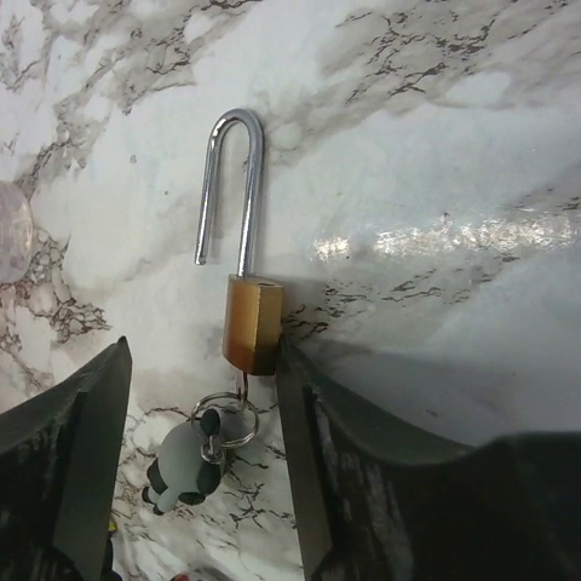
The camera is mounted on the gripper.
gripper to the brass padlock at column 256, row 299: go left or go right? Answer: Hmm, right.
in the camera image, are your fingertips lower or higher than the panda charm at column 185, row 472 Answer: In the camera image, the fingertips appear higher than the panda charm at column 185, row 472.
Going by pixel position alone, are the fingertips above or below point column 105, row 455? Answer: The fingertips appear above point column 105, row 455 in the shot.
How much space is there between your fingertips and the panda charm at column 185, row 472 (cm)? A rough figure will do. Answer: The panda charm at column 185, row 472 is 4 cm away.
